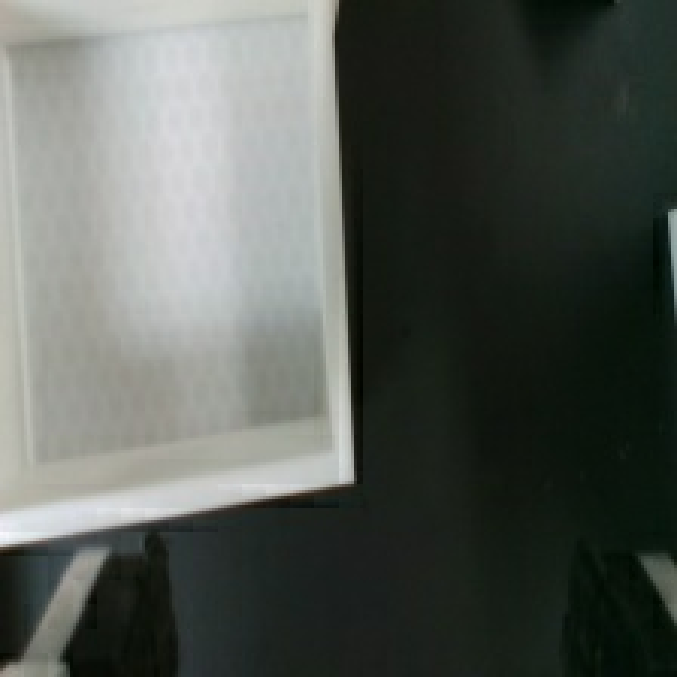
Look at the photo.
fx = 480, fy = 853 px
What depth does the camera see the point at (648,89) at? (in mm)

That's 168 millimetres.

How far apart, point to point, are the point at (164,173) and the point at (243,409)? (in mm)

Around 50 millimetres.

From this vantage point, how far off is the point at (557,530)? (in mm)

Looks like 169 millimetres.

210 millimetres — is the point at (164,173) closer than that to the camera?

Yes.

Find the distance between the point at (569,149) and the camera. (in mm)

It's 167 millimetres away.

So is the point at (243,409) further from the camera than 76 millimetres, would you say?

Yes.

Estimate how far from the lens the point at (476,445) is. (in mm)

Roughly 167 millimetres.

